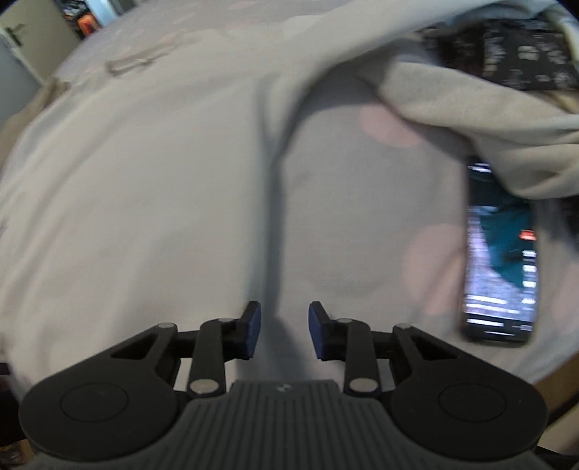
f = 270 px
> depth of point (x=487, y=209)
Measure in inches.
6.8 inches.
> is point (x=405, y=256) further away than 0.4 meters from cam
No.
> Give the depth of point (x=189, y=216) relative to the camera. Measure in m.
0.217 meters.
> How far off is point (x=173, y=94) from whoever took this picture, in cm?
29.9 centimeters.
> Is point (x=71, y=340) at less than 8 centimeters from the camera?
No.
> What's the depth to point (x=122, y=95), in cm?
34.9 centimeters.
